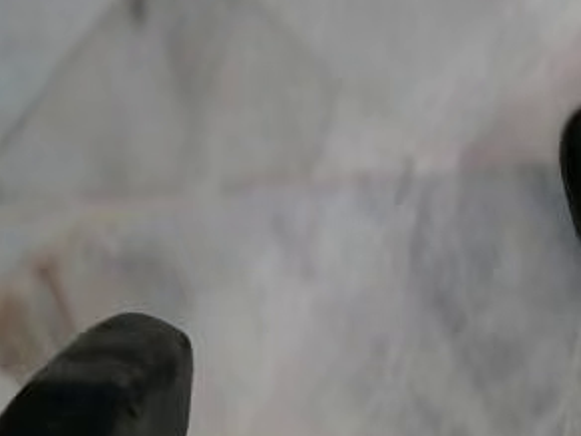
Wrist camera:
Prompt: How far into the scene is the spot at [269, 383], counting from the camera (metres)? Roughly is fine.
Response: 0.65

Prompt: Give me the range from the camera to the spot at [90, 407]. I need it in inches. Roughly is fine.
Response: 3

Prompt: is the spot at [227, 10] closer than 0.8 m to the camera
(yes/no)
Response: yes

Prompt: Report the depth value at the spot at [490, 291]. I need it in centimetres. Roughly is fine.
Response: 60

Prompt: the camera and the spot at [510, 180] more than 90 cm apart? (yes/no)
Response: no

